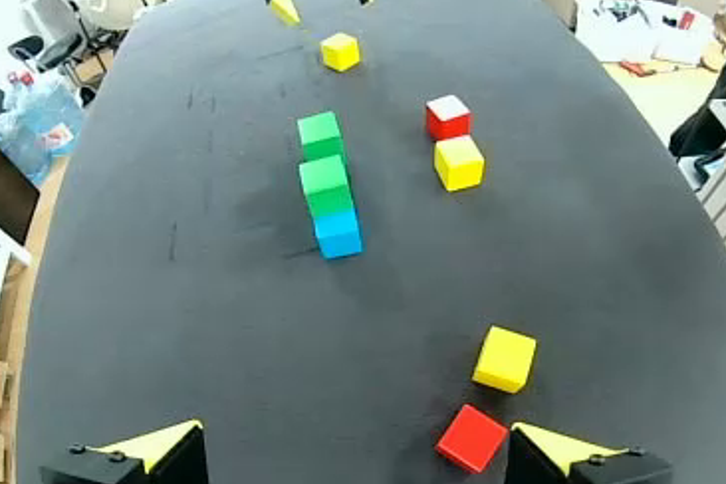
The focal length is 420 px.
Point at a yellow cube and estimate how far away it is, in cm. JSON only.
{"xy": [504, 362], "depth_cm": 23.8}
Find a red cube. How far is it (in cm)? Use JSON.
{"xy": [475, 437], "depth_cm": 22.0}
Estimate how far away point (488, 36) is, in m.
0.440
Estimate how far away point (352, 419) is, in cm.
26.2
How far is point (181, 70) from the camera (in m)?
0.494
